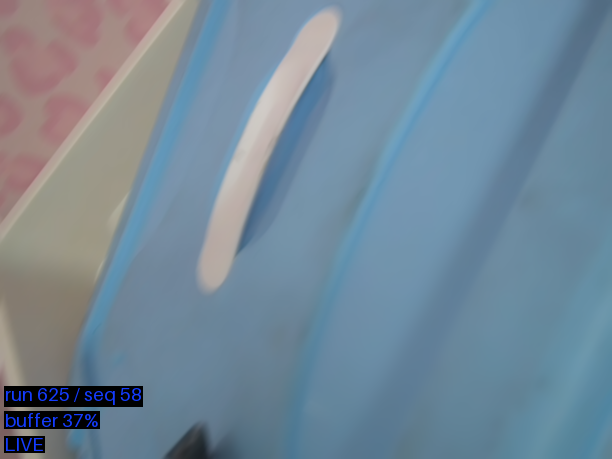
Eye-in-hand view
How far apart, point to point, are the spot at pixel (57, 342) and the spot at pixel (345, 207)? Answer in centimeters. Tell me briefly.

My estimate is 22.7 cm.

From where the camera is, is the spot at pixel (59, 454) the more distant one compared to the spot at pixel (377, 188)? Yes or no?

Yes

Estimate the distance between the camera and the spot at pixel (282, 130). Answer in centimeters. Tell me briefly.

I'd say 12.7 cm.

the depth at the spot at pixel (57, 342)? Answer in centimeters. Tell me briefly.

22.1 cm from the camera.

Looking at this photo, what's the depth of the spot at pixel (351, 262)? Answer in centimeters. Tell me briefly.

The camera is 8.1 cm from the spot at pixel (351, 262).

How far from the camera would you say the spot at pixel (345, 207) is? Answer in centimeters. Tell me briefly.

About 8.8 cm from the camera.

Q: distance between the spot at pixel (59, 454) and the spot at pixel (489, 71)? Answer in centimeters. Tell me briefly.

I get 24.1 cm.

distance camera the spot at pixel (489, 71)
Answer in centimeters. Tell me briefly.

Somewhere near 6.8 cm.

